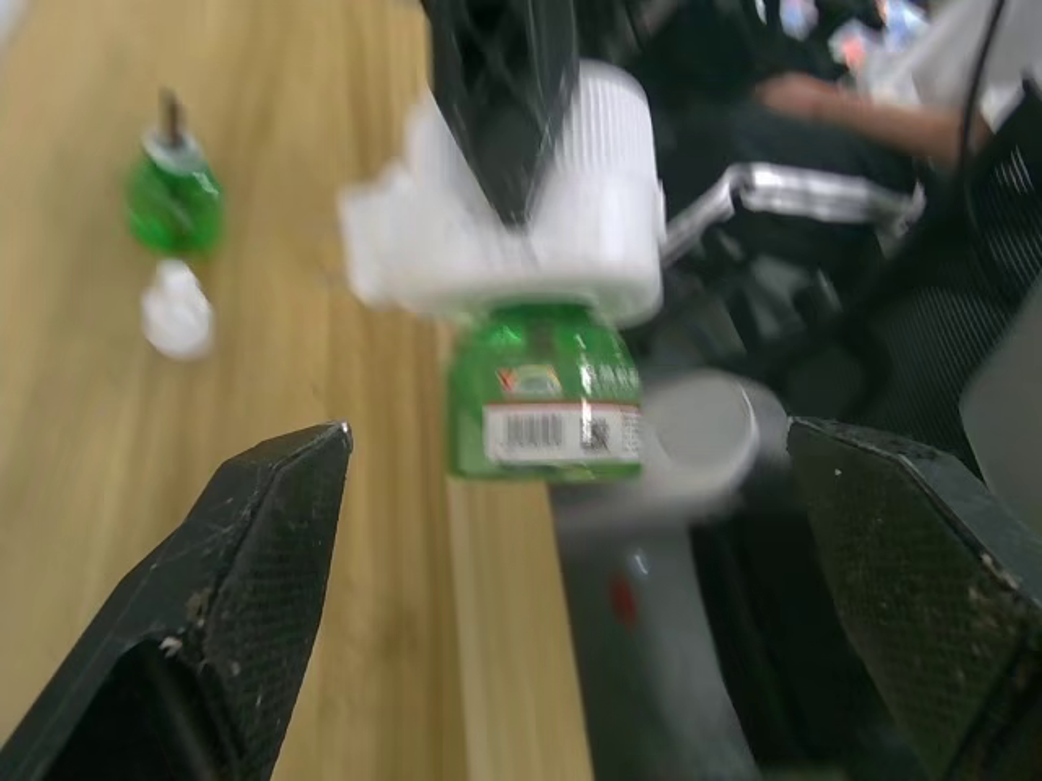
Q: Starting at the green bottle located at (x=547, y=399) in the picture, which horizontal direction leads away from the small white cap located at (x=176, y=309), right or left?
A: right
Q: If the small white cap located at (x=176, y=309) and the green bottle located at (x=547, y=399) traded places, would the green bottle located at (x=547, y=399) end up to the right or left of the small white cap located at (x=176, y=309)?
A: left
